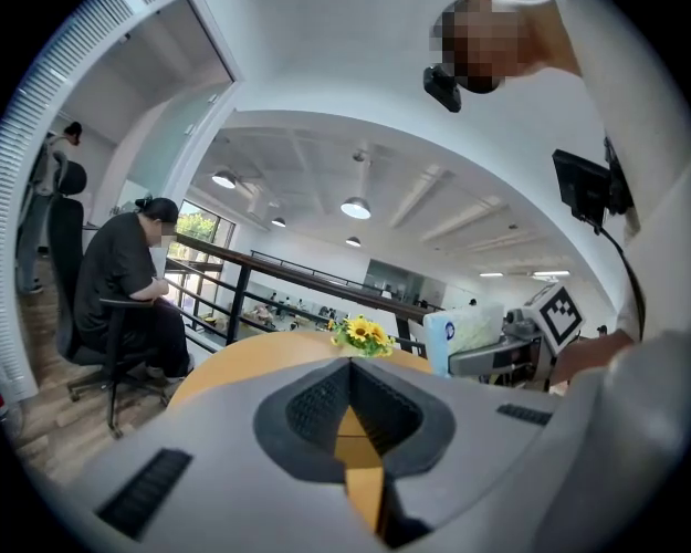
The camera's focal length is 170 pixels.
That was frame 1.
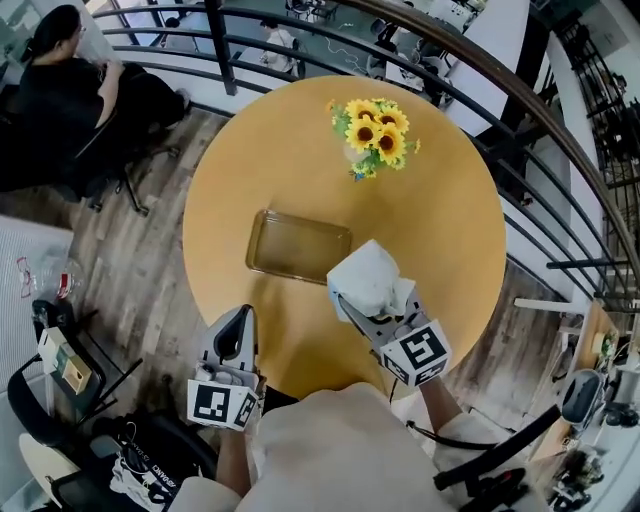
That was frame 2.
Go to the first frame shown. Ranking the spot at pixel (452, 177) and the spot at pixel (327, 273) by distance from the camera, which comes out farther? The spot at pixel (327, 273).
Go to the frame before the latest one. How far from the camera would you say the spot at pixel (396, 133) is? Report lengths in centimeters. Approx. 85 centimeters.
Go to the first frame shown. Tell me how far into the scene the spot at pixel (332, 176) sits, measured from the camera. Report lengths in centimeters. Approx. 358 centimeters.
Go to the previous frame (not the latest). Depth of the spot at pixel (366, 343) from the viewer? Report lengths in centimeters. Approx. 48 centimeters.
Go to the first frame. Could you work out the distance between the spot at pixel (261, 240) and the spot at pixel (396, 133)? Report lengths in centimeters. Approx. 591 centimeters.
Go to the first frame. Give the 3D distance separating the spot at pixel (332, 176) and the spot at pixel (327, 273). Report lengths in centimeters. Approx. 311 centimeters.
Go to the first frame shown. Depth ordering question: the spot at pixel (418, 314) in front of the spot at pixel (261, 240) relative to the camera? Yep.
